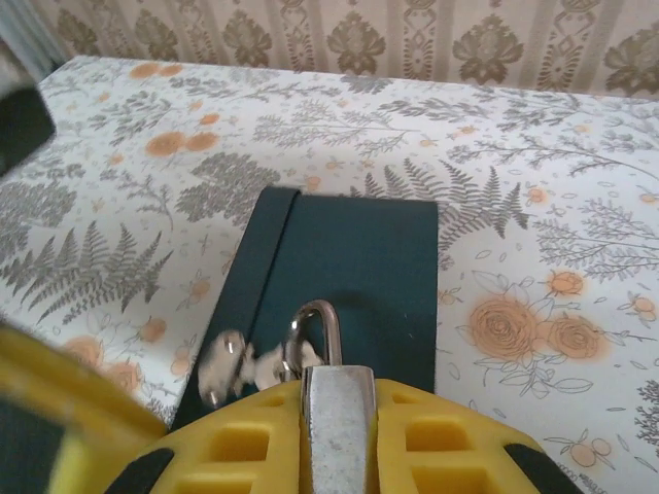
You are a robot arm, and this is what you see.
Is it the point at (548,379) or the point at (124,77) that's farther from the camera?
I'd go with the point at (124,77).
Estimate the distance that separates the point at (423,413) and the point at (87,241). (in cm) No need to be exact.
About 36 centimeters apart.
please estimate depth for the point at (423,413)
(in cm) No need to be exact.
Its depth is about 7 centimeters.
